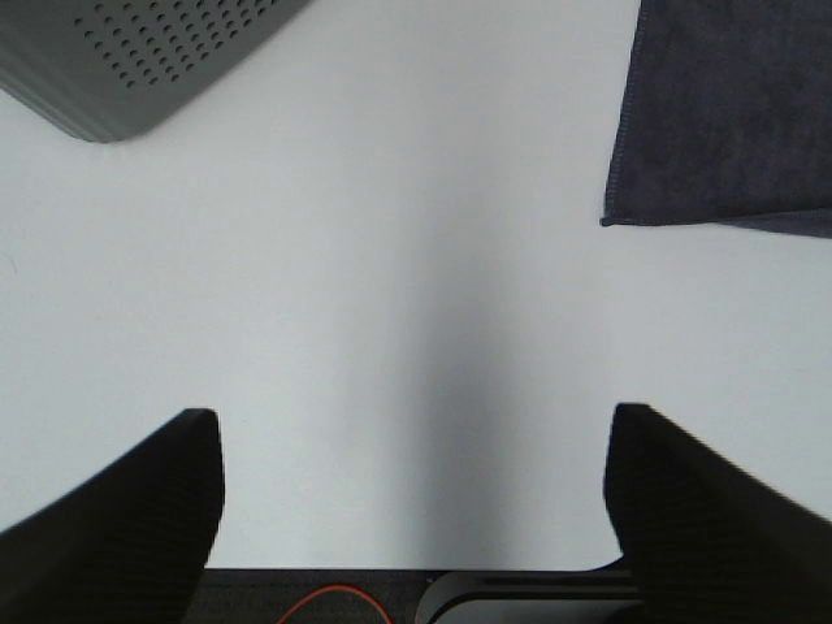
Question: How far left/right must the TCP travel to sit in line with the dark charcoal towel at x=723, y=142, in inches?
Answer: Measured left/right from the fingertips, the dark charcoal towel at x=723, y=142 sits 7.9 inches to the right.

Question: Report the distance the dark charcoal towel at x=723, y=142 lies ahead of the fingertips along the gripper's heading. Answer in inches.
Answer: The gripper's remaining advance to be level with the dark charcoal towel at x=723, y=142 is 12.2 inches.

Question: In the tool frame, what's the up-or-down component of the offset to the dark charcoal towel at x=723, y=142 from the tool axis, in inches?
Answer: From the hand camera's perspective, the dark charcoal towel at x=723, y=142 is offset from the gripper centerline by 0.4 inches up.

